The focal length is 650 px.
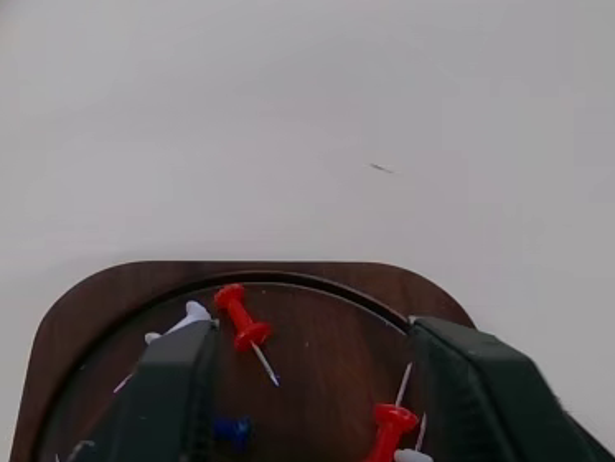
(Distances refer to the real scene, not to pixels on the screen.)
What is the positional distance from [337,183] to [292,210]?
1.5 cm

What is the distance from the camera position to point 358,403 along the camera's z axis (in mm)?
125

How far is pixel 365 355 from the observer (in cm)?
13.2

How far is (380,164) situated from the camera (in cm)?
18.0

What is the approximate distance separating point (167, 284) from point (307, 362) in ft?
0.111

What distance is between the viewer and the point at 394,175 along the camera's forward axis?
17.8cm

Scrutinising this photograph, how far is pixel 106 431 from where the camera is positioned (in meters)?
0.066

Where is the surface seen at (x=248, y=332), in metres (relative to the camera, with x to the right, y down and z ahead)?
(-0.012, 0.020, 0.130)

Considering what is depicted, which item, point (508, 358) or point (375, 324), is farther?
point (375, 324)

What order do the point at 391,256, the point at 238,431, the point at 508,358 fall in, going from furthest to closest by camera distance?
the point at 391,256 → the point at 238,431 → the point at 508,358

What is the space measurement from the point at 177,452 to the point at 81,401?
0.064 metres

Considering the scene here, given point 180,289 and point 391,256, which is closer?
point 180,289

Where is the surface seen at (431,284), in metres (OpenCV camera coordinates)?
(0.026, 0.012, 0.143)

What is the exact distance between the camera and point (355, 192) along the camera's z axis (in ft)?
0.565

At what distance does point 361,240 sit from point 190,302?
4.9 centimetres

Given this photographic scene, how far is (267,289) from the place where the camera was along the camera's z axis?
13.9 centimetres

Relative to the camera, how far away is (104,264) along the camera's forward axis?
0.493ft

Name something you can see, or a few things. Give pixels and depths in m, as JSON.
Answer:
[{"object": "dark reddish-brown tray", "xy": [84, 367], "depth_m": 0.123}]
